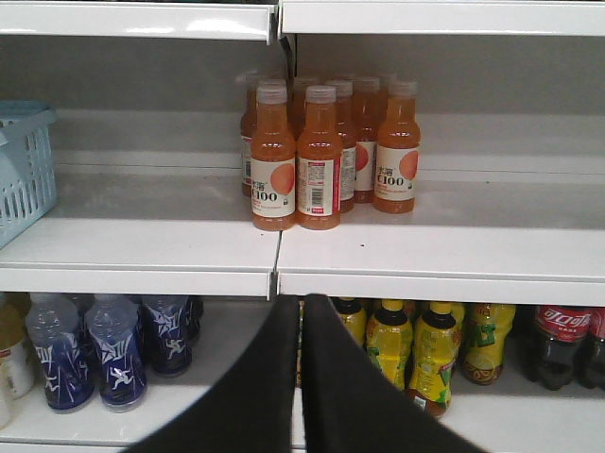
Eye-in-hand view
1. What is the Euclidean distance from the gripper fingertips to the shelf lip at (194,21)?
approx. 40.3 cm
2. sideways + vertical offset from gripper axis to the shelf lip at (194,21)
9.7 cm left and 8.0 cm up
